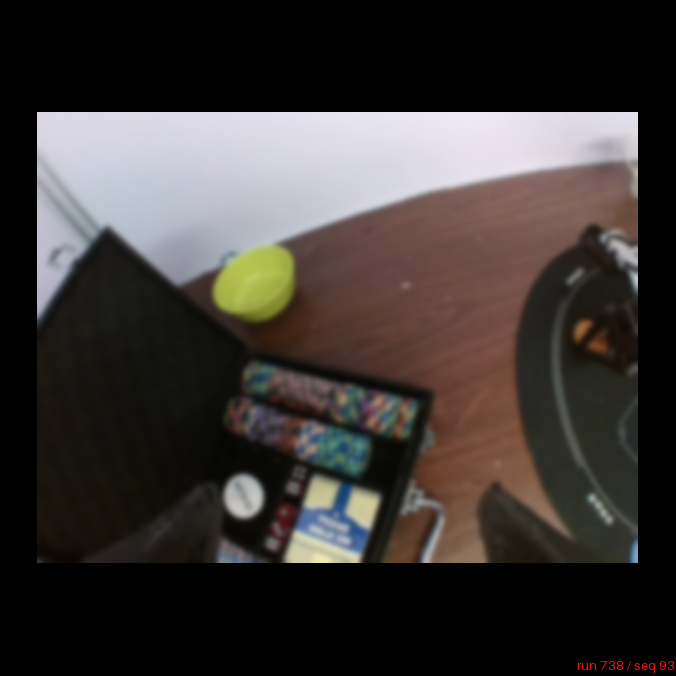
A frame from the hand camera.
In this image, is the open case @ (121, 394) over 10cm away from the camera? Yes
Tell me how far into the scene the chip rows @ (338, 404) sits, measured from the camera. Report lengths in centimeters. The camera is separated from the chip rows @ (338, 404) by 28.3cm.
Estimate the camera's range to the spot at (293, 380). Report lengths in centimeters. Seen from the camera, the spot at (293, 380) lies at a depth of 30.4cm.
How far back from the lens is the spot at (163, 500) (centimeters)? The camera depth at the spot at (163, 500) is 26.2cm.
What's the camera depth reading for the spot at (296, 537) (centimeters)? Seen from the camera, the spot at (296, 537) lies at a depth of 24.4cm.
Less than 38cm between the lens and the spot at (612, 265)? Yes
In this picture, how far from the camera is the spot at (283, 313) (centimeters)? From the viewpoint of this photo, the spot at (283, 313) is 41.0cm away.
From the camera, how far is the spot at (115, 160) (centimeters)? From the viewpoint of this photo, the spot at (115, 160) is 30.6cm away.
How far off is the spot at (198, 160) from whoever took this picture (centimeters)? The distance from the camera to the spot at (198, 160) is 35.7cm.
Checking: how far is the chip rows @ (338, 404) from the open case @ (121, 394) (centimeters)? The Euclidean distance from the chip rows @ (338, 404) to the open case @ (121, 394) measures 20.4cm.
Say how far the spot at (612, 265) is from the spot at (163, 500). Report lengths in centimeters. Taking depth into account, the spot at (612, 265) and the spot at (163, 500) are 49.6cm apart.
